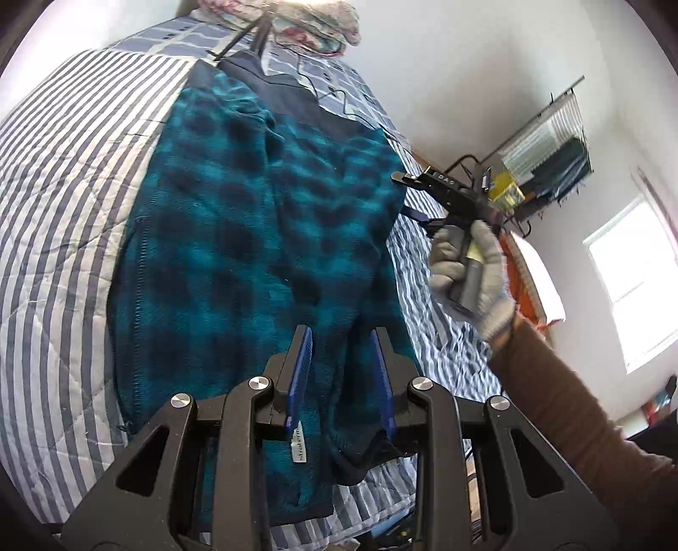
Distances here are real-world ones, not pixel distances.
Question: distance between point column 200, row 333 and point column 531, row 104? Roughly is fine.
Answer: 271 centimetres.

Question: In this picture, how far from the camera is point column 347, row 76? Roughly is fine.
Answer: 107 centimetres.

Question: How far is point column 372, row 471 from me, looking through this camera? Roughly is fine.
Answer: 20 centimetres.

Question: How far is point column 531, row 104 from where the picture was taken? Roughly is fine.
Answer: 152 centimetres.

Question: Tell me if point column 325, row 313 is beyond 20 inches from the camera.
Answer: No.

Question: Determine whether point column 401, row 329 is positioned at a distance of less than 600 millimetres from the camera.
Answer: Yes.

